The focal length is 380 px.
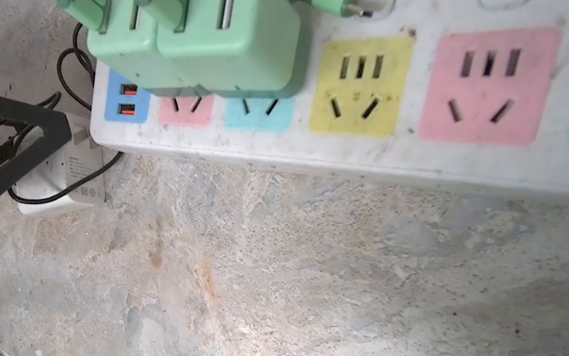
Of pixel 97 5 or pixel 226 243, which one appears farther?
pixel 226 243

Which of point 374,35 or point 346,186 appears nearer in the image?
point 374,35

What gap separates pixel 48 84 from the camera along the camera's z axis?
0.964 feet

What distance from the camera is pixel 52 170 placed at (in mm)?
234

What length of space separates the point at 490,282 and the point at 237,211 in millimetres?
121

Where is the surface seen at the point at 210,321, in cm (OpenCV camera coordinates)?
(-4.4, 7.9, 20.8)

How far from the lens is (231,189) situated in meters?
0.215

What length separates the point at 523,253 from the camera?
0.526ft

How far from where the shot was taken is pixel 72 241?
26.3 cm

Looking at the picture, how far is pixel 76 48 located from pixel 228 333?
0.735 feet

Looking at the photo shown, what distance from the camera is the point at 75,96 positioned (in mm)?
277

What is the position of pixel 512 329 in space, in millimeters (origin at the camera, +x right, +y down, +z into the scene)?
(88, 57, 156)

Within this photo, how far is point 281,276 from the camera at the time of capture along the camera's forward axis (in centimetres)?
19.6

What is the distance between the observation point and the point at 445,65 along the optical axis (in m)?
0.154

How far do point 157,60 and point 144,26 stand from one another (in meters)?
0.012

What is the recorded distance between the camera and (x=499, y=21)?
15.0cm

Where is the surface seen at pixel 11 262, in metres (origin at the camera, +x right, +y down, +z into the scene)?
(-0.238, 0.066, 0.292)

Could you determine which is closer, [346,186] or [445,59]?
[445,59]

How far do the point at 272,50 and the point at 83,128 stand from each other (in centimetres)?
17.3

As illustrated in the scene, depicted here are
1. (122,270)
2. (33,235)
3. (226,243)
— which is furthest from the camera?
(33,235)

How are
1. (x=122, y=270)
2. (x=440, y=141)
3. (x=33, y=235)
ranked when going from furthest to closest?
(x=33, y=235) > (x=122, y=270) > (x=440, y=141)

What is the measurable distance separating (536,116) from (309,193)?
91 mm

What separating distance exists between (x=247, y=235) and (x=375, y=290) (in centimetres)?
7.2
